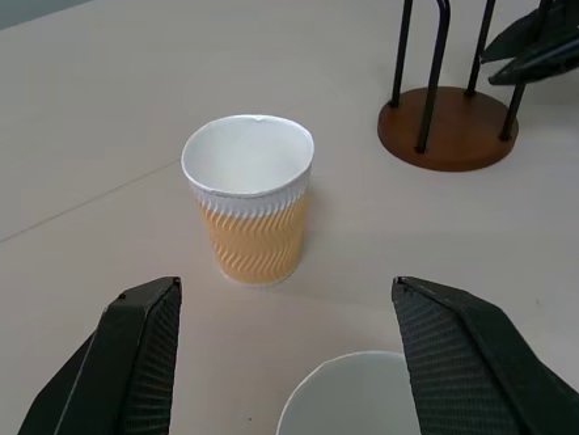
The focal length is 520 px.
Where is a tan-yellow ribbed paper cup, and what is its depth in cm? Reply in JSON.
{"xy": [246, 165], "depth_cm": 31.7}
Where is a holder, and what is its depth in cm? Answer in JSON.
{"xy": [456, 140], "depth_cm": 39.0}
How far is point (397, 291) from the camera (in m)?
0.104
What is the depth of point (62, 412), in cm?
6.4
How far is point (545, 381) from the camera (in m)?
0.065
